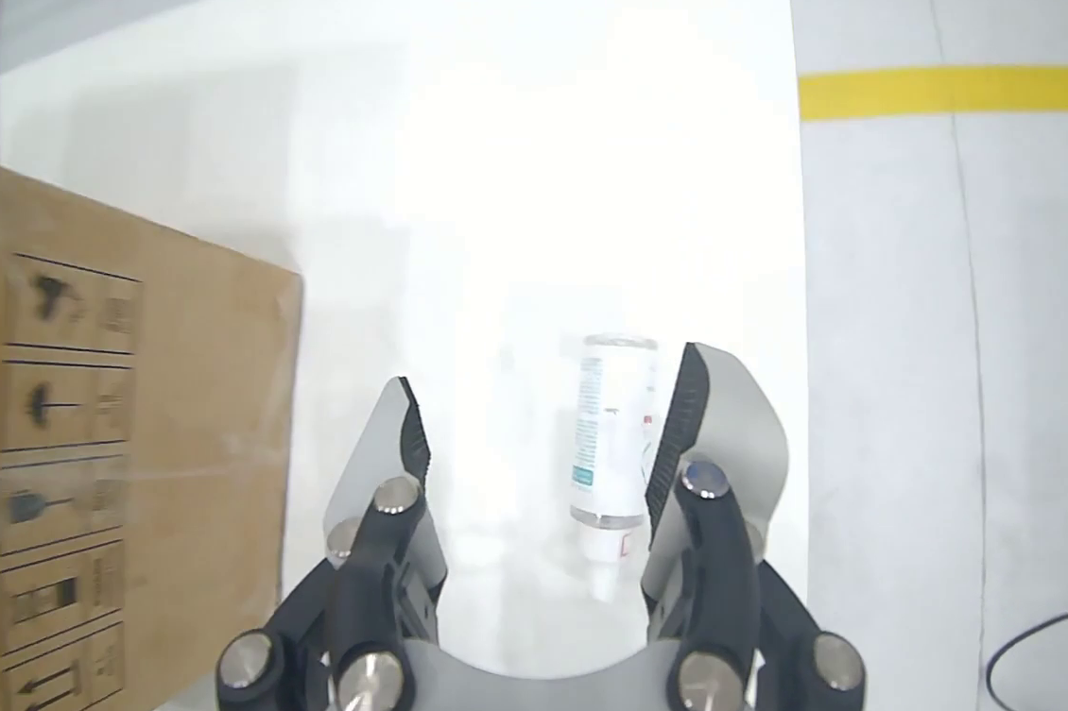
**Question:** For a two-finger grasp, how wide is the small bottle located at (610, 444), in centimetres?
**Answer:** 4cm

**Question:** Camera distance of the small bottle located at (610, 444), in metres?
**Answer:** 0.22m

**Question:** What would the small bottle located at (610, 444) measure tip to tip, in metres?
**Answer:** 0.12m

